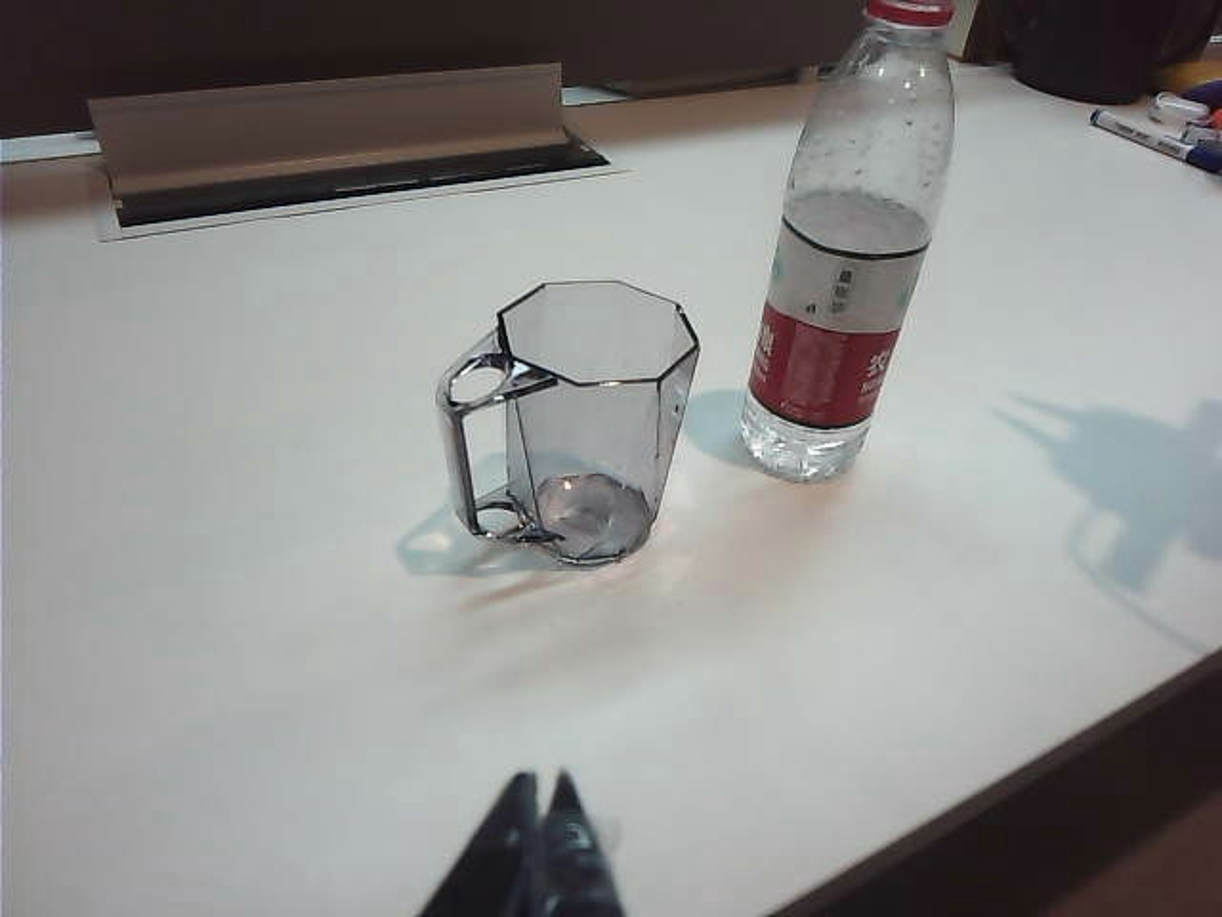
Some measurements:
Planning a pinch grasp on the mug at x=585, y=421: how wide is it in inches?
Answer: 3.9
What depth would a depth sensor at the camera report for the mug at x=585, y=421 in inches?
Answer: 13.0
